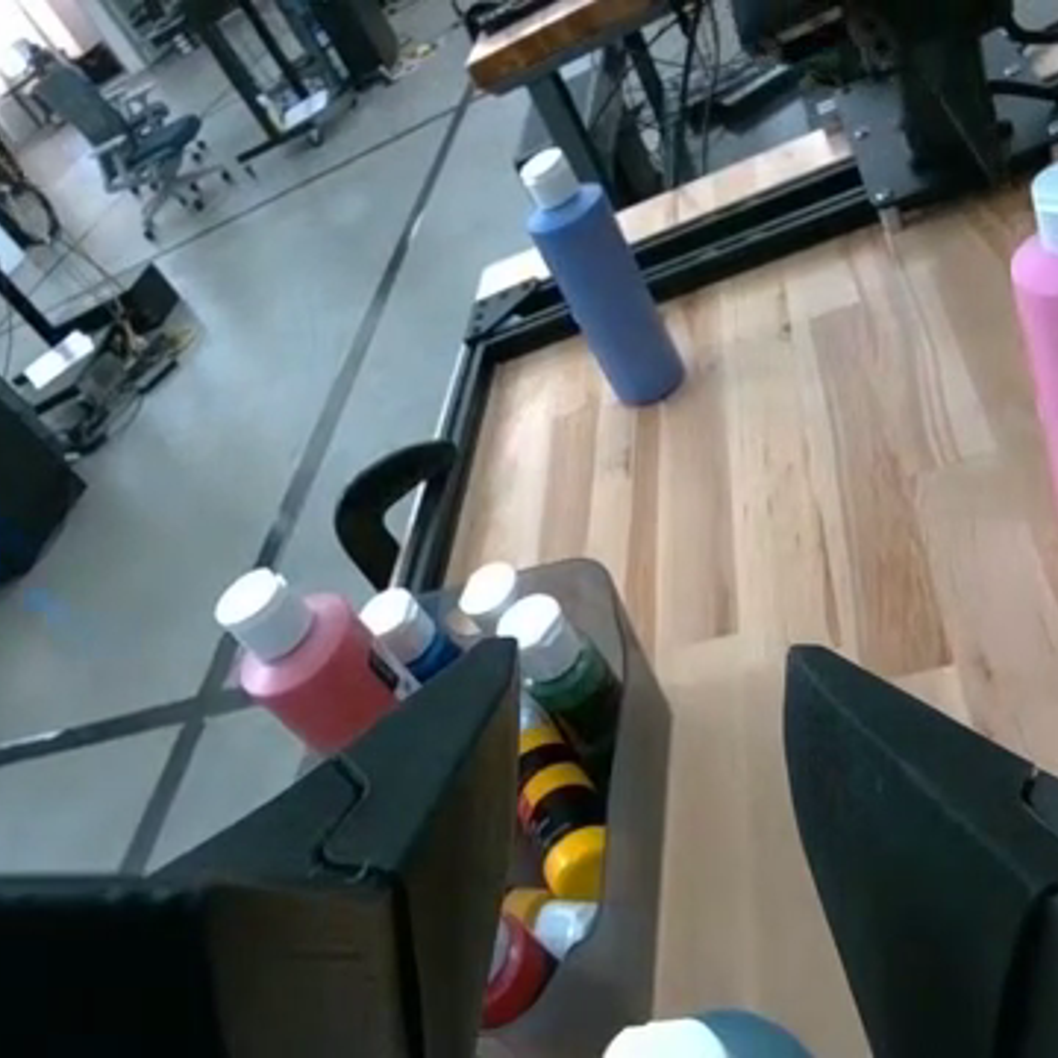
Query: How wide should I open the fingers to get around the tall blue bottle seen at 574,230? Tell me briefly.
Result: Around 4.7 cm across.
